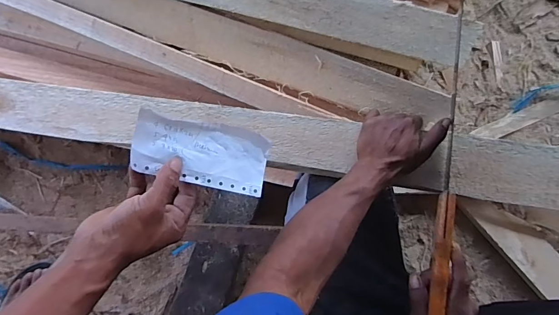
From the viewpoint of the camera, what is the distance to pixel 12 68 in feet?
2.413

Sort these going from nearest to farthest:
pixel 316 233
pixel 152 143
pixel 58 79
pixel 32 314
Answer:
pixel 32 314 → pixel 152 143 → pixel 316 233 → pixel 58 79

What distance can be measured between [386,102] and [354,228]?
354 mm

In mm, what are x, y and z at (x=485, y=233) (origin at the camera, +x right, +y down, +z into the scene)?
(439, 162, 773)

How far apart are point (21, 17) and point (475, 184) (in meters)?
0.911

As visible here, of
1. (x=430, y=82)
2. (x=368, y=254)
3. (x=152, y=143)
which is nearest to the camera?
(x=152, y=143)

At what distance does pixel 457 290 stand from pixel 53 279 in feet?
1.382

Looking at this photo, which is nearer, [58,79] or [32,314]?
[32,314]

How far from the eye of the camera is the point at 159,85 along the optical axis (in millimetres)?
795

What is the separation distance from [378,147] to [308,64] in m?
0.280

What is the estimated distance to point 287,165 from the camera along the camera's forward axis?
58.9 cm

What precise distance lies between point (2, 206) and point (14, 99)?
0.274 meters

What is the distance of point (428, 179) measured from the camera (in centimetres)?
54.5

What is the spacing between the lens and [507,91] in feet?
2.882

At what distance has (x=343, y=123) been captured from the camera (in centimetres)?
57.1

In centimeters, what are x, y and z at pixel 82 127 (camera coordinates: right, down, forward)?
(-34.8, -5.3, 63.9)

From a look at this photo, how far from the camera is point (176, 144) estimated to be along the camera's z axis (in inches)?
14.56

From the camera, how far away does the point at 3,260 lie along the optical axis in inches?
30.05

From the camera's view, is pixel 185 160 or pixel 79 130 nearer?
pixel 185 160

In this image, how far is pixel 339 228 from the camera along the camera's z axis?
43.7 centimetres

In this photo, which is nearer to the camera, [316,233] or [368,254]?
[316,233]

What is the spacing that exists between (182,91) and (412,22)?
489 mm

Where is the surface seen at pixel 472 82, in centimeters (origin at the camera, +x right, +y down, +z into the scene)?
(46.6, -18.2, 87.5)
